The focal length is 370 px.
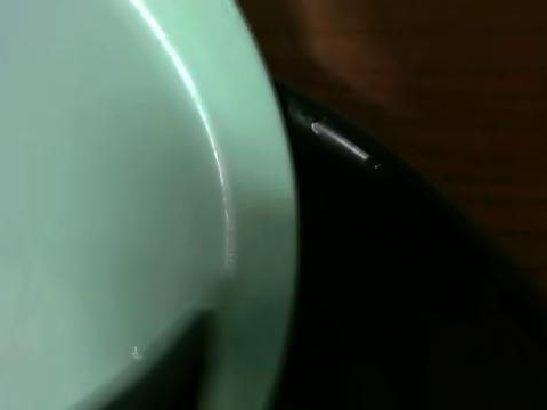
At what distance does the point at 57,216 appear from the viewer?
0.313 ft

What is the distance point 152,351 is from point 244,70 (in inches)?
2.91

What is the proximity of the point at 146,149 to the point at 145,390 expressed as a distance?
58 mm

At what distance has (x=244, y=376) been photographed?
8.8 cm

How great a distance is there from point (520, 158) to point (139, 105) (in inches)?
4.05

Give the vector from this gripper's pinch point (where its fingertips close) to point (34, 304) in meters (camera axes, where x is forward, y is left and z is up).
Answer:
(0.001, 0.062, 0.008)

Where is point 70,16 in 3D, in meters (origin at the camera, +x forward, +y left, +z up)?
(0.093, 0.052, 0.048)

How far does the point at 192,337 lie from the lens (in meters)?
0.075

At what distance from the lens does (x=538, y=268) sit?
9.8 cm

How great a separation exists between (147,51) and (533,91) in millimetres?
105

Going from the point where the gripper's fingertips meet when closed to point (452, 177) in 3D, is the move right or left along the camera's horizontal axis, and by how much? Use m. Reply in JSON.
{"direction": "right", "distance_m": 0.050}

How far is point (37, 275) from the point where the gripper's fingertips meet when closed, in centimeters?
6.3

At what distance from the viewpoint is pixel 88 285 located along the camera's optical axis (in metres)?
0.095

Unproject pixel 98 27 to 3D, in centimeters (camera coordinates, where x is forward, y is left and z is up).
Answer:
(9.3, 4.5, 4.5)

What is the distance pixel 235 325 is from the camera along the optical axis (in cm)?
8.9

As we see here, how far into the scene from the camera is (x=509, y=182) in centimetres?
10.1

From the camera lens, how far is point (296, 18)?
10.8cm

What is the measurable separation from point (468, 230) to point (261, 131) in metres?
0.056

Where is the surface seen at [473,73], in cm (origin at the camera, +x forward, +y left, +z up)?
(10.4, -5.6, 3.7)

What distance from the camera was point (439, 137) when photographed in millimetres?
103

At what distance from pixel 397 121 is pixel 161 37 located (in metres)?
0.067
